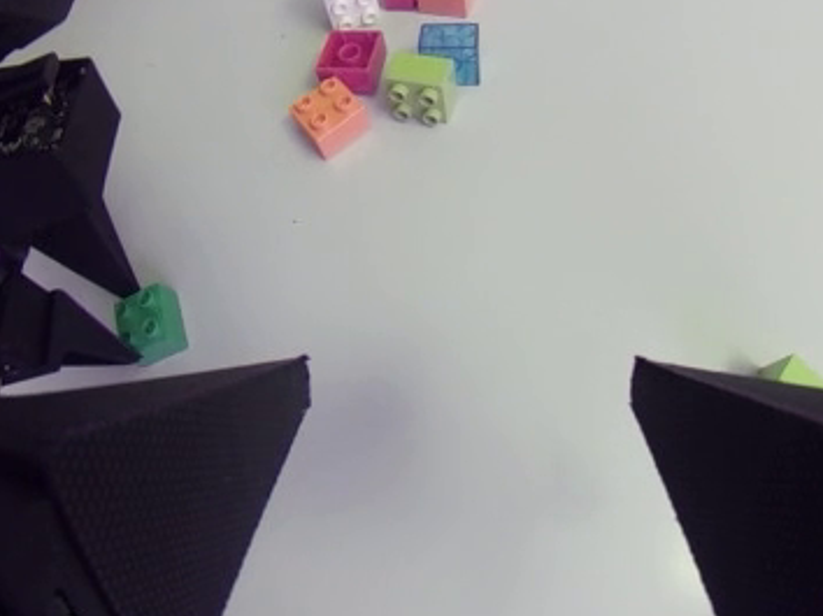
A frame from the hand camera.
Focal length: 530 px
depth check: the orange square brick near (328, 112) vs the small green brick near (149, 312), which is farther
The orange square brick
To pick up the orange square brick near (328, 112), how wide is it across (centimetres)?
3.0 centimetres
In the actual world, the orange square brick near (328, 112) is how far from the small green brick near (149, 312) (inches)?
5.4 inches
